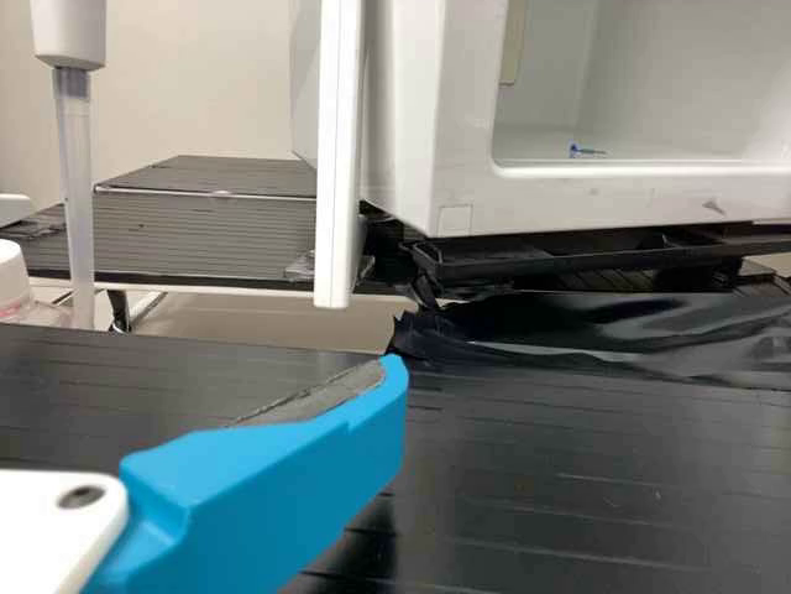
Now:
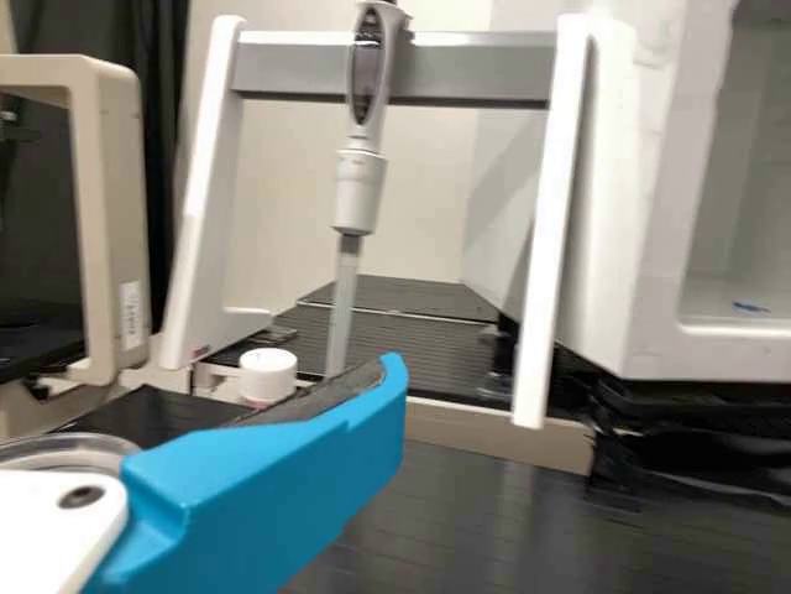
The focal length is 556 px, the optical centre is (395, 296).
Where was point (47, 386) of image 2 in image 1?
out of view
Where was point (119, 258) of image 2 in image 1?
out of view
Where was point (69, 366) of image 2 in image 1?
out of view
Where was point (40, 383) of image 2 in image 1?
out of view
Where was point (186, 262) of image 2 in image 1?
out of view
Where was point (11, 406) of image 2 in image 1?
out of view
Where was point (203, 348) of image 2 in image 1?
out of view
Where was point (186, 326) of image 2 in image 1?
out of view
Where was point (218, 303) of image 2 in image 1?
out of view
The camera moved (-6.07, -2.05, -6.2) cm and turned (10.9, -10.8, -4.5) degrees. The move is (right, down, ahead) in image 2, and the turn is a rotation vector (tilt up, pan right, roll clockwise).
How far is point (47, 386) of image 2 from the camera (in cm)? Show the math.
Match in image 1: out of view, so can't triangulate
Depth by eye ≈ 38.7 cm
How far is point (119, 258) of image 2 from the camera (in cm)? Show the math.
Match in image 1: out of view, so can't triangulate
Depth by eye ≈ 37.9 cm
